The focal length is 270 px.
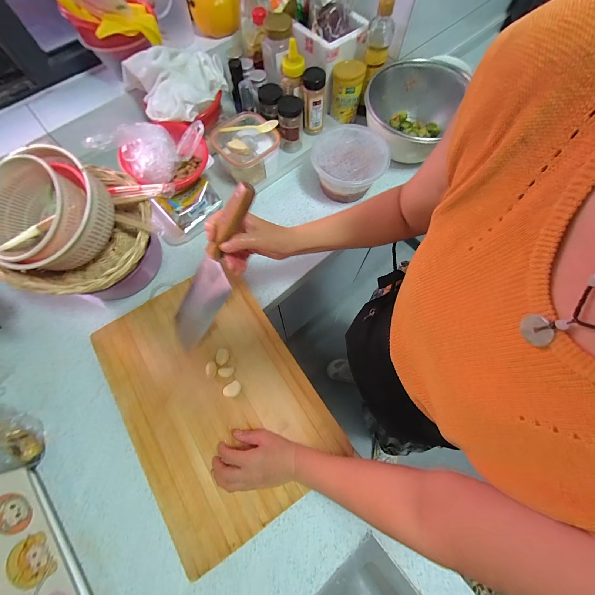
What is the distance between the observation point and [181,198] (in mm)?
581

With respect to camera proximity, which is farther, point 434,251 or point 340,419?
point 340,419

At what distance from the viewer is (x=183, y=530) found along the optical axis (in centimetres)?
42.0

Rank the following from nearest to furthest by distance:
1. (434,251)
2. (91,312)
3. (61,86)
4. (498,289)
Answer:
1. (498,289)
2. (434,251)
3. (91,312)
4. (61,86)

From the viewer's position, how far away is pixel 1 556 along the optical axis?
33.6 cm

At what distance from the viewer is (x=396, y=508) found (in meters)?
0.291

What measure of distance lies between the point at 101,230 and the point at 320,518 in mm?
605

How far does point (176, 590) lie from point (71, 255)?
551mm

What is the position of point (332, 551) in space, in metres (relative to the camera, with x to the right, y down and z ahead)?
(0.055, 0.405, 0.423)

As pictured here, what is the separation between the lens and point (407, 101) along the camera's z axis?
2.218ft

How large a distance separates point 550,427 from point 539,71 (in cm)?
22.8

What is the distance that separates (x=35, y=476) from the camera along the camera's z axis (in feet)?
1.479

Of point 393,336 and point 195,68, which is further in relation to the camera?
point 195,68

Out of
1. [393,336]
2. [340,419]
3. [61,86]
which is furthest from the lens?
[340,419]

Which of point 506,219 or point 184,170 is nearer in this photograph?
point 506,219

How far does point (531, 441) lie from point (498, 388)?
0.038 meters

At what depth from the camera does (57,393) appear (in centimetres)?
50.6

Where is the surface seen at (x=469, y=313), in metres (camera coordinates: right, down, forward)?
(0.153, 0.014, 0.236)

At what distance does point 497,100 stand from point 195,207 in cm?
52.9

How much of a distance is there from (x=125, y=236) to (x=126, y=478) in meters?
0.443

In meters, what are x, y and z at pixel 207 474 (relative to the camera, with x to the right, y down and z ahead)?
(-0.152, 0.298, 0.447)

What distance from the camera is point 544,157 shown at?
0.571ft

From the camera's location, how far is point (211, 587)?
0.413 meters
